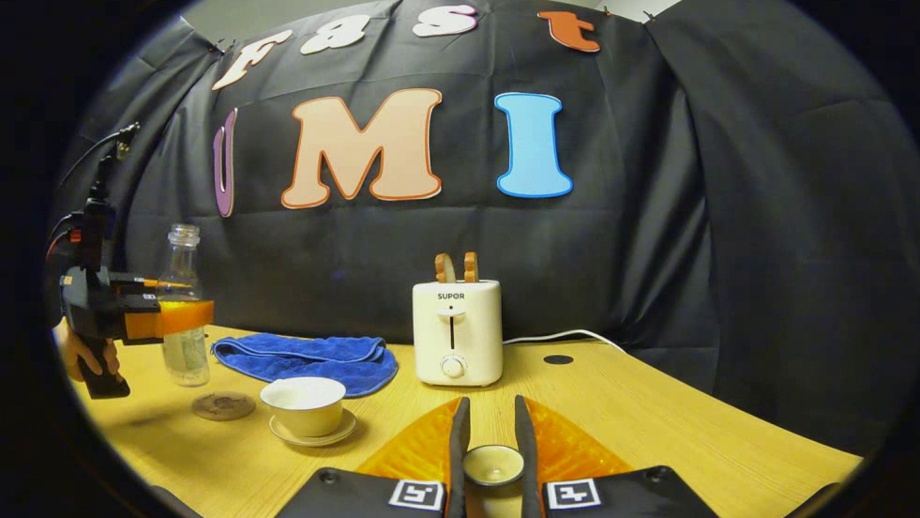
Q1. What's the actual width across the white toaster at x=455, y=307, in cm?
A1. Roughly 13.2 cm.

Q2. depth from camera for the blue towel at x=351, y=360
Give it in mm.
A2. Looks like 471 mm.

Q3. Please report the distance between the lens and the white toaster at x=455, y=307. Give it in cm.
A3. 42.0 cm, roughly.

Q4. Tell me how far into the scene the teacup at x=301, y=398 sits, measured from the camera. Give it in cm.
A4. 24.0 cm from the camera.

